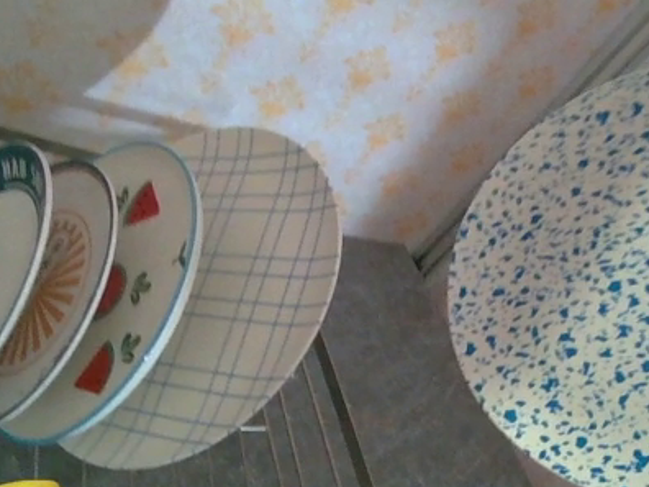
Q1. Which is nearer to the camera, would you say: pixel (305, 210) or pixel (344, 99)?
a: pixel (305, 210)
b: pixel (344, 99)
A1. a

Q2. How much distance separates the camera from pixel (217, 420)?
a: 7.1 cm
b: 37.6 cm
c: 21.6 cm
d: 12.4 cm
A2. b

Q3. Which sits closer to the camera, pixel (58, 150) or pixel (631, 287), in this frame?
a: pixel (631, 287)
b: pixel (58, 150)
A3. a

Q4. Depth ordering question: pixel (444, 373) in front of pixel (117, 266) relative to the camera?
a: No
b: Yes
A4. a

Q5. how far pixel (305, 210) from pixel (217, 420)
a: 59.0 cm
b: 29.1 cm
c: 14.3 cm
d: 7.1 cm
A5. c

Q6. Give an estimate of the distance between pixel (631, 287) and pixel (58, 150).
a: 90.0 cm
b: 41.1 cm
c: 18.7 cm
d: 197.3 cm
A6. b

